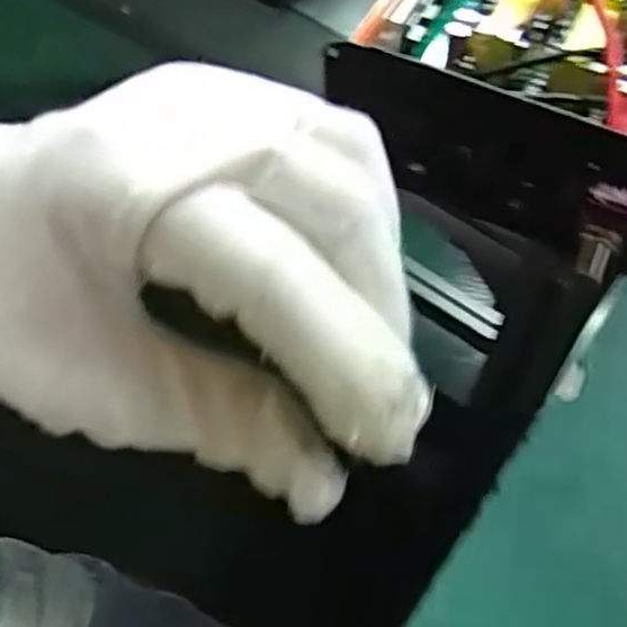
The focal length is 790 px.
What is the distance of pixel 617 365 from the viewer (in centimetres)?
27.9

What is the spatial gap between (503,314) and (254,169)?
0.911ft

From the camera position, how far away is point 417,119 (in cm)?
28.3

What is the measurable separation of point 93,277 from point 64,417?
0.034 metres

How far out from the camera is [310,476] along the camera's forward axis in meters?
0.155

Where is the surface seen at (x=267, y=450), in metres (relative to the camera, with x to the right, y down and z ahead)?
(-0.009, 0.026, 0.158)

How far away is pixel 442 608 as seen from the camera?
0.778 ft

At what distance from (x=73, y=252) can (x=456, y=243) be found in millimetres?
261

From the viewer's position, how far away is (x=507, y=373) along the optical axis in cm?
40.6

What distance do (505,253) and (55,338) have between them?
251 millimetres

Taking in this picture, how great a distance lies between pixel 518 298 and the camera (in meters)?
0.381

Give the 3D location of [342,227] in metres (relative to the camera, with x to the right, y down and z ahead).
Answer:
(0.005, -0.016, 0.143)

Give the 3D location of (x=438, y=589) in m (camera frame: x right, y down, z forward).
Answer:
(0.038, 0.081, 0.240)

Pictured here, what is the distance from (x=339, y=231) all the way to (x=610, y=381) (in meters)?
0.171

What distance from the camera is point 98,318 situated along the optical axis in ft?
0.504

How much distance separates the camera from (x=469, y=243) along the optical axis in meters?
0.376

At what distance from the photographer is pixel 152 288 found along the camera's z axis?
0.147 m
